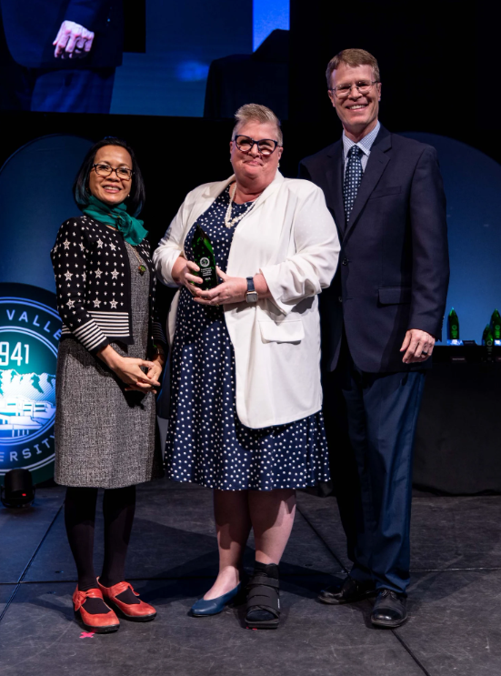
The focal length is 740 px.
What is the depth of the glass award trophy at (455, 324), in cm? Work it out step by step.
Edge pixels: (452, 308), (452, 345)
Physical span ~ 23.6 cm
Span in the image = 345 - 308 = 37 px
Distance from the camera = focal length * physical span / span in the image = 740 * 23.6 / 37 = 472.0 cm
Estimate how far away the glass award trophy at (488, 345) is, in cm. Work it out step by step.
Edge pixels: (487, 324), (487, 362)
Physical span ~ 21.5 cm
Span in the image = 362 - 324 = 38 px
Distance from the camera = focal length * physical span / span in the image = 740 * 21.5 / 38 = 418.7 cm
